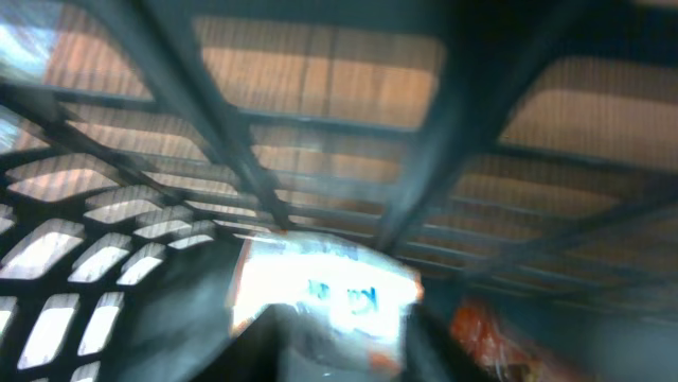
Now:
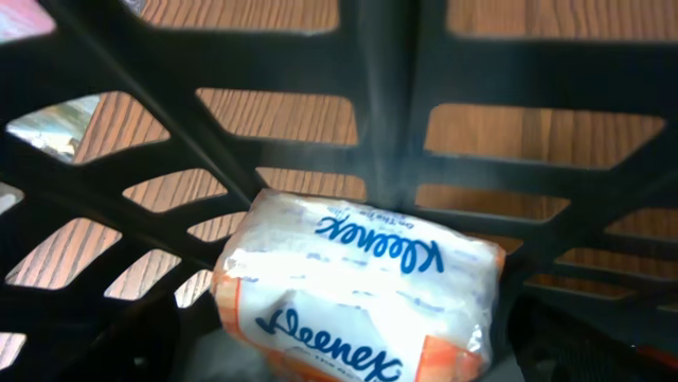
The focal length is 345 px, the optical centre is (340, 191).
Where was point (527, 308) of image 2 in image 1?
on the gripper
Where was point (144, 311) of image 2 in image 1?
on the gripper
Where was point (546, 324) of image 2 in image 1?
on the gripper
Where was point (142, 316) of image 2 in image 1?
on the gripper
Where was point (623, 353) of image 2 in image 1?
on the gripper
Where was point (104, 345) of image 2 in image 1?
on the gripper
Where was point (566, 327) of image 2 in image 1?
on the gripper
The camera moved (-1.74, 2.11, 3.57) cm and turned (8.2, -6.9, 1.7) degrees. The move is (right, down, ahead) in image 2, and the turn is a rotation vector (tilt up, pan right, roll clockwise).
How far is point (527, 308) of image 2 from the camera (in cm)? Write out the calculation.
Same point in image 1: it moves with the camera, so can't triangulate
Estimated depth ≈ 8.7 cm
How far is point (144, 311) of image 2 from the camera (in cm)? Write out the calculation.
Same point in image 1: it moves with the camera, so can't triangulate
Estimated depth ≈ 8.5 cm
